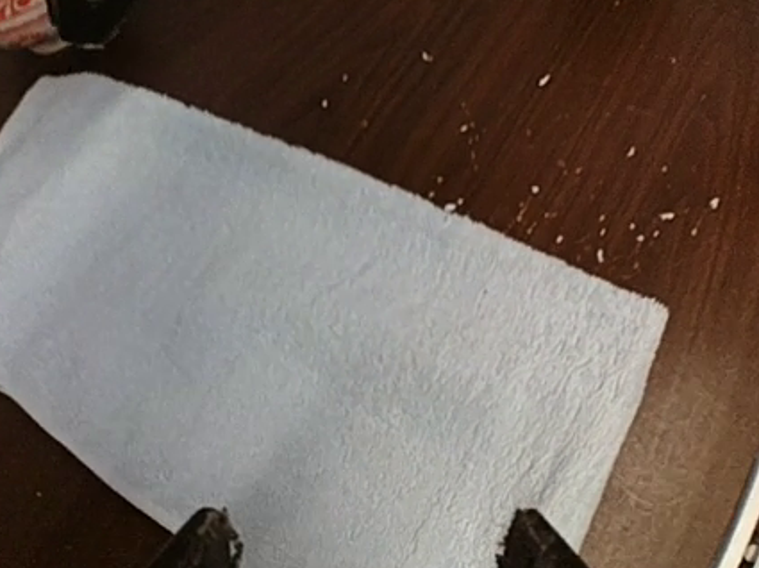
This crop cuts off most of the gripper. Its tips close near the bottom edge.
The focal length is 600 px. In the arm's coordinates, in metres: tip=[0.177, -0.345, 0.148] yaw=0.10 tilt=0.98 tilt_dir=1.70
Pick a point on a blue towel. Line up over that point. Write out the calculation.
Blue towel: pixel (274, 372)
Spot straight below the gripper: (379, 555)
Gap right in the image ≈ -0.041 m
Gap up in the image ≈ 0.070 m
Image right, in the arm's axes = (cos(yaw), sin(yaw)) = (cos(0.10), sin(0.10)) = (0.995, 0.100)
Image up, in the arm's axes = (-sin(yaw), cos(yaw)) = (-0.100, 0.995)
Move = gap right × image right + gap up × image up = -0.041 × (0.995, 0.100) + 0.070 × (-0.100, 0.995) = (-0.048, 0.066) m
Goal = tip + move = (0.177, -0.345) + (-0.048, 0.066) = (0.129, -0.279) m
Distance to move = √((-0.048)² + 0.066²) = 0.082 m
Lined up before the move (within 0.02 m)? 0.082 ≥ 0.02, so no
